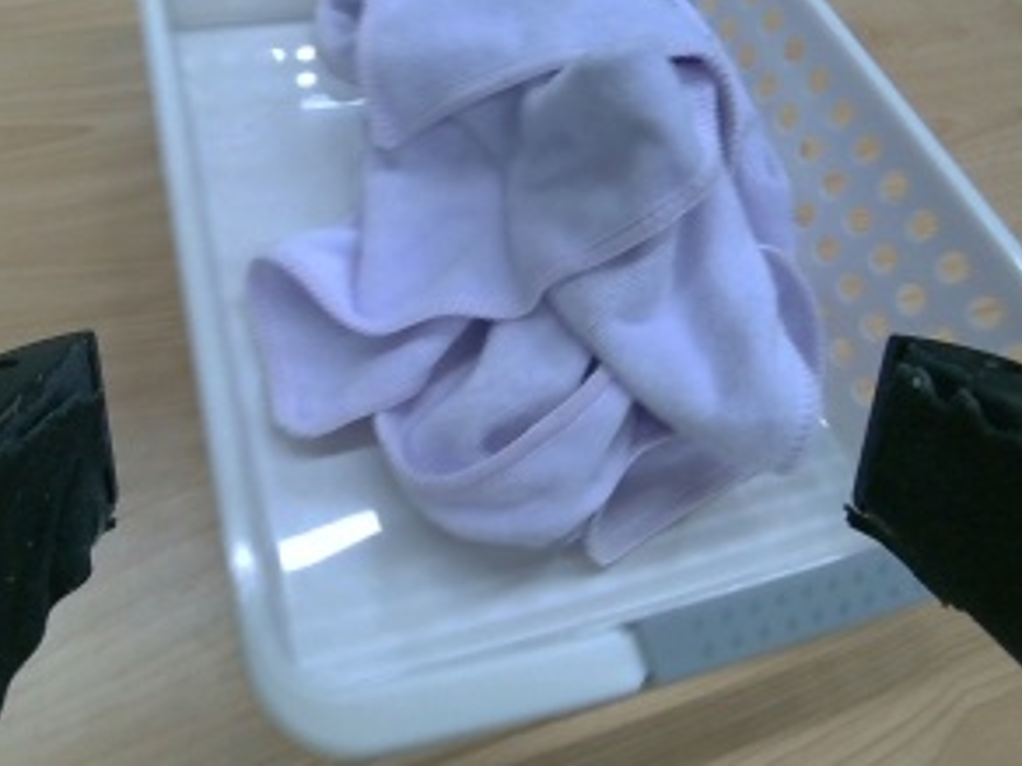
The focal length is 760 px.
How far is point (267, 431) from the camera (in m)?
0.228
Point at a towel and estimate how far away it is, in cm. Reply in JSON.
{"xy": [547, 313], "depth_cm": 21.2}
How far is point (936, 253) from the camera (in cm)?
21.7
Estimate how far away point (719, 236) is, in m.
0.202
